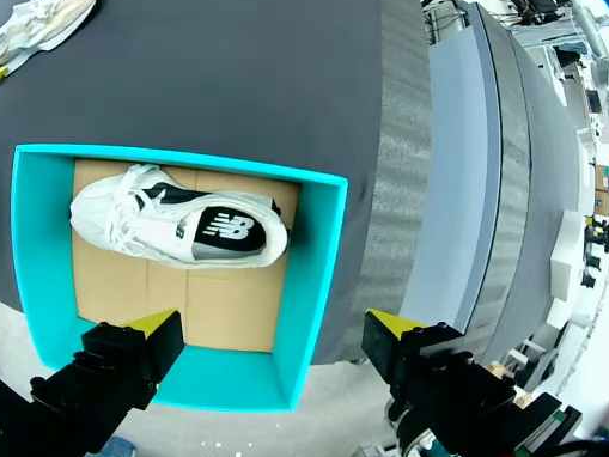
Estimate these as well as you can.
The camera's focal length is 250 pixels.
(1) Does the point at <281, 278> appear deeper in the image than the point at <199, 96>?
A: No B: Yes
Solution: B: Yes
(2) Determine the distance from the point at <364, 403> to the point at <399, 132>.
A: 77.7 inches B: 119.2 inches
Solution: A: 77.7 inches
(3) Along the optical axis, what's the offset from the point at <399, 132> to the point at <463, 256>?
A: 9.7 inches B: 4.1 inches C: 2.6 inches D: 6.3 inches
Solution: A: 9.7 inches
